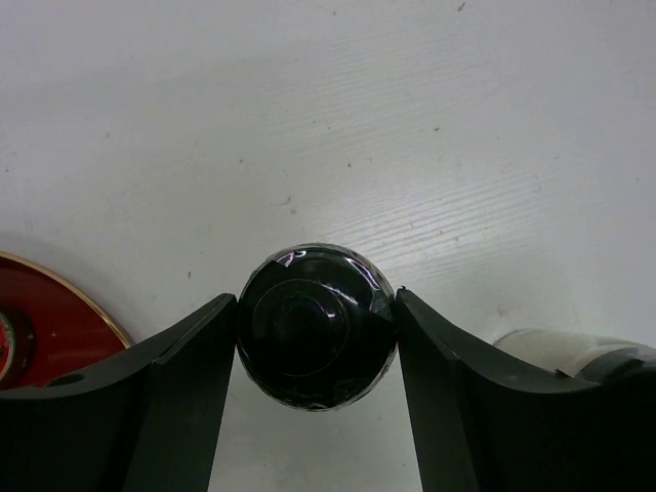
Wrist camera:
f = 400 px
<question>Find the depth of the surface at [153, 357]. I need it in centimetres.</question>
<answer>8.8 cm</answer>
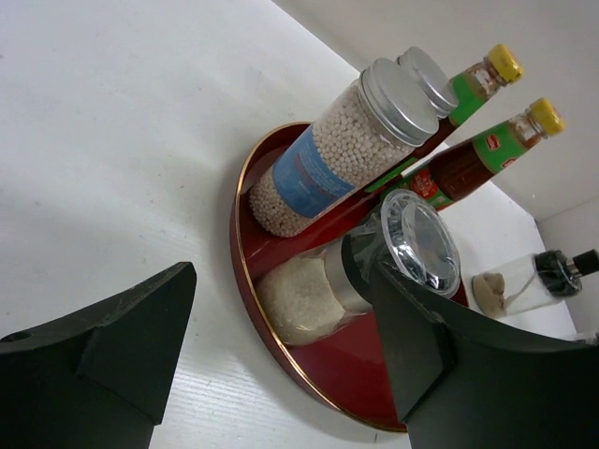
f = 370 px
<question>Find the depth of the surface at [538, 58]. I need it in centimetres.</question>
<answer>55.5 cm</answer>
